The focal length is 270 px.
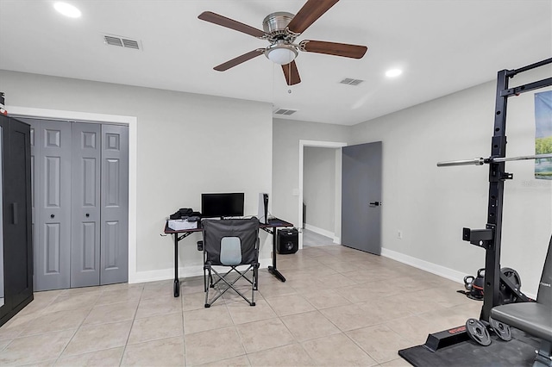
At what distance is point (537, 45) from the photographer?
252 centimetres

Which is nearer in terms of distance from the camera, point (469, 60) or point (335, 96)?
point (469, 60)

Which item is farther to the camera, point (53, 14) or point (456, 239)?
point (456, 239)

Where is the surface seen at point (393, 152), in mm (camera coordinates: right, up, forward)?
(2108, 564, 4891)

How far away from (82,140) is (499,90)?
4.54m

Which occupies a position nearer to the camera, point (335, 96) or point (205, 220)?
point (205, 220)

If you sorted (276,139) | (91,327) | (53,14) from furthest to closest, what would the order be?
(276,139), (91,327), (53,14)

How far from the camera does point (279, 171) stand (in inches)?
213

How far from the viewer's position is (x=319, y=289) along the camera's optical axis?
3.50 metres

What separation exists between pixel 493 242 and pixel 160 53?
3.53 m

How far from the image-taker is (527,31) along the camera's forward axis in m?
2.29

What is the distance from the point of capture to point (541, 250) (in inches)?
116

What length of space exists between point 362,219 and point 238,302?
3.25 metres

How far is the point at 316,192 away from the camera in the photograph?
7.34 meters

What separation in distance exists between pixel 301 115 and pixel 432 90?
7.18 ft

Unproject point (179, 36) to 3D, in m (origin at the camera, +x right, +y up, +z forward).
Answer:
(-0.85, 1.30, 2.42)

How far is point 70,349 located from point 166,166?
224 centimetres

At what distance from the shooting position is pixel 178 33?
2361mm

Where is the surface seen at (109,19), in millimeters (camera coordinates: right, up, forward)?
(-1323, 1309, 2176)

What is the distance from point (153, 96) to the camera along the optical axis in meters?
3.74

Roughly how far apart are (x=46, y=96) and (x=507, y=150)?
220 inches

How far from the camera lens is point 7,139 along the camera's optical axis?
2.68 m

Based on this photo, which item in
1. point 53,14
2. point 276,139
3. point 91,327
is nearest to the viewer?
point 53,14
